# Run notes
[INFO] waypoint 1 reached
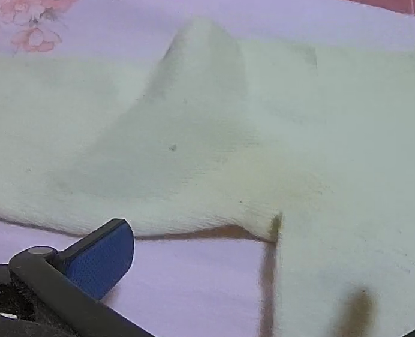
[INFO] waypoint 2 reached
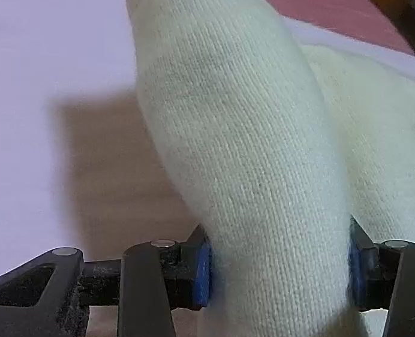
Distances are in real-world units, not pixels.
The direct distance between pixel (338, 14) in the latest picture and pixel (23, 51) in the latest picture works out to 110.7cm.
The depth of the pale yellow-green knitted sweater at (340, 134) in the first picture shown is 21.4cm.
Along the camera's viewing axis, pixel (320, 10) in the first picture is 30.5cm out.
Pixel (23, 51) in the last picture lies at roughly 27.7cm from the camera.
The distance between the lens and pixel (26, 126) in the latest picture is 24.5cm.
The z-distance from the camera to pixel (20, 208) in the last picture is 21.5cm.
